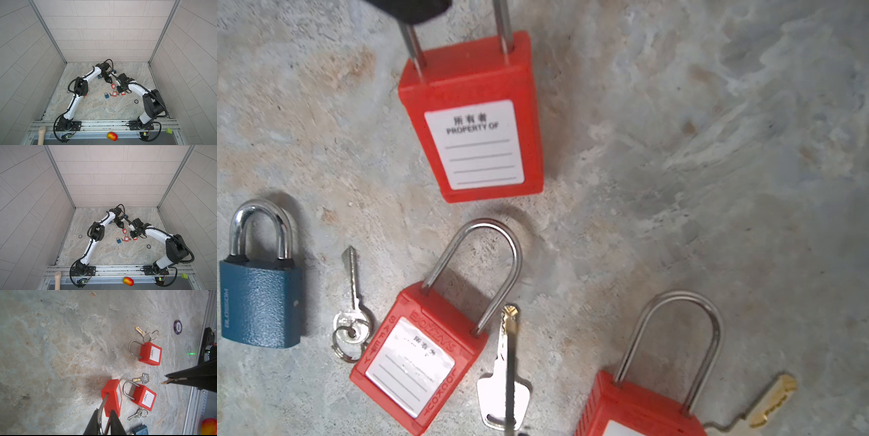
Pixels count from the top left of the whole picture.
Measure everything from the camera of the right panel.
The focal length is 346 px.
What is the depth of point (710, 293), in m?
0.133
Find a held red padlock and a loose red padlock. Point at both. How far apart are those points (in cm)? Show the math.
Held red padlock: pixel (477, 124), depth ≈ 11.0 cm
Loose red padlock: pixel (415, 370), depth ≈ 13.9 cm
Gap in the image plane ≈ 8.6 cm
Depth gap = 13.9 - 11.0 = 2.9 cm
Total distance = √(gap in the image plane² + depth gap²) = √(8.6² + 2.9²) = 9.1 cm
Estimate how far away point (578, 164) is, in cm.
13.6
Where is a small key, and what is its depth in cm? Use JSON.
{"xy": [354, 301], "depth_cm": 16.1}
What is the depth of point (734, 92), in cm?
12.3
